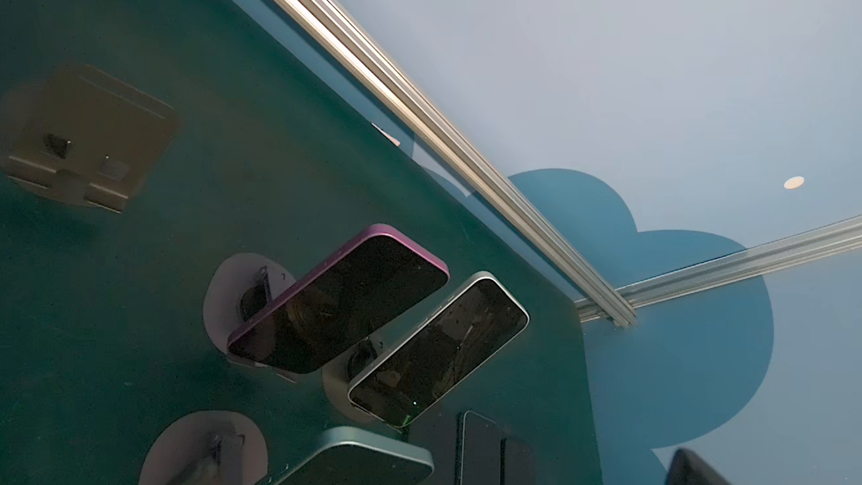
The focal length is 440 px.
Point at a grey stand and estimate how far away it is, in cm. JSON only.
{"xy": [85, 137], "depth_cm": 23.5}
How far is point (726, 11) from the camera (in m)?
0.436
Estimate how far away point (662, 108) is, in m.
0.534
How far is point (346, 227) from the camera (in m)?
0.458
